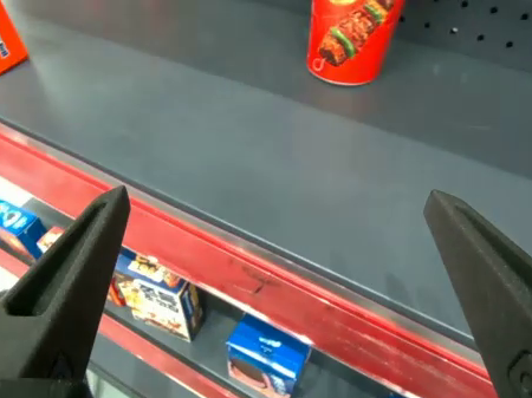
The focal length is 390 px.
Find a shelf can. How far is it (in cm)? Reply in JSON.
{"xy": [355, 36], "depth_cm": 32.4}
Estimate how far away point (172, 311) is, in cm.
52.2
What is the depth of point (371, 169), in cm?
30.9
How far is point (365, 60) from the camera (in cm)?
34.3
